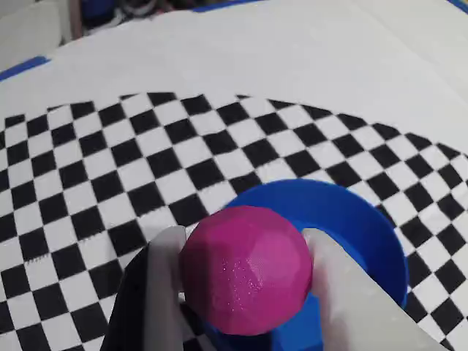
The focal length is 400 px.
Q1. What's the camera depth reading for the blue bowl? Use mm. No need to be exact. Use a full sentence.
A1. The distance between the lens and the blue bowl is 213 mm.

